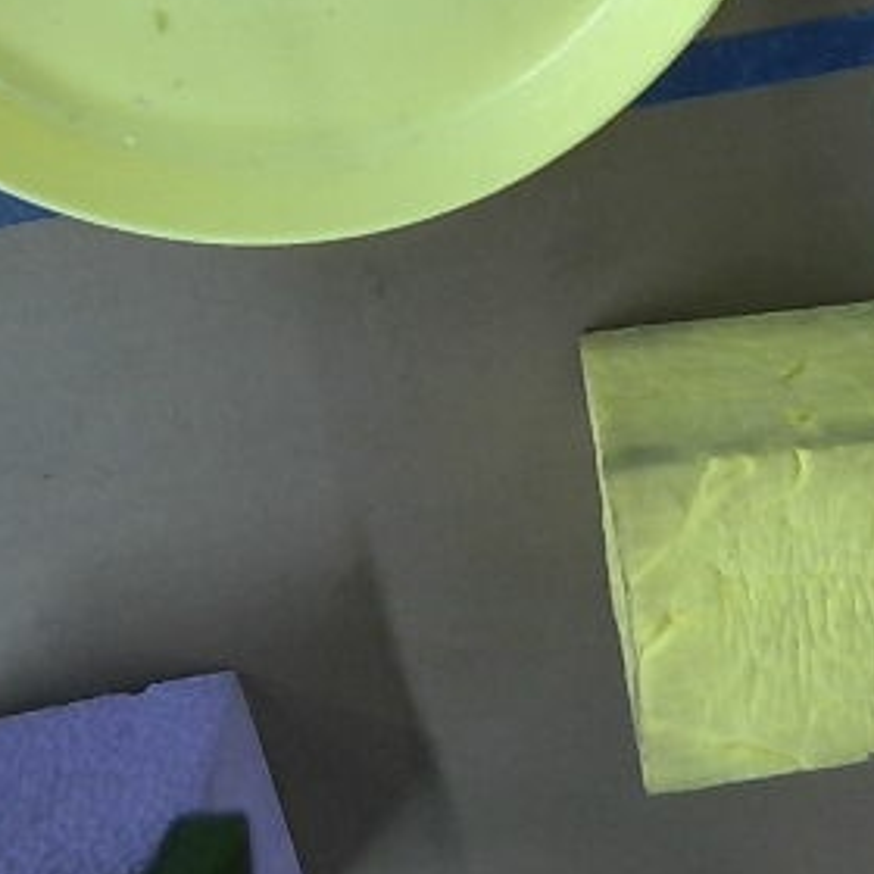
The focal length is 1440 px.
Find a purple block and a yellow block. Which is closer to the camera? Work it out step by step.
Purple block: at (39, 816), depth ~ 25.5 cm
Yellow block: at (800, 457), depth ~ 21.9 cm
Comparison: 21.9 < 25.5
Closer to the camera: yellow block
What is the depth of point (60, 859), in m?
0.24
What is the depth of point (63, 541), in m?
0.28
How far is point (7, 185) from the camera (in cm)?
23.5
